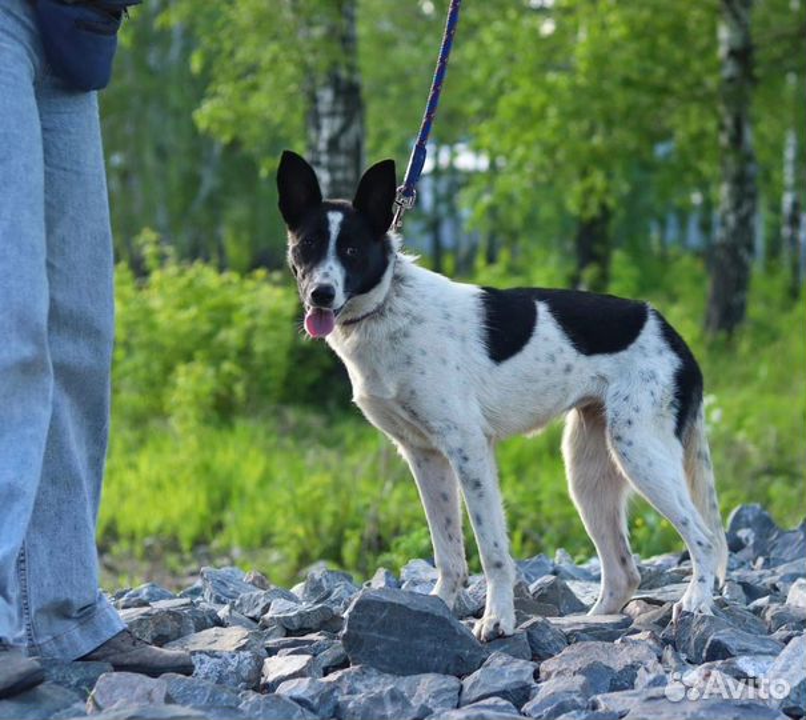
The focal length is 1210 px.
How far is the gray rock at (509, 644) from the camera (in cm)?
383.2
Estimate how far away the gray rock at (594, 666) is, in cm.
349.0
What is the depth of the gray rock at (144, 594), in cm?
485.5
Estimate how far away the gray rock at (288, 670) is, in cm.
353.9
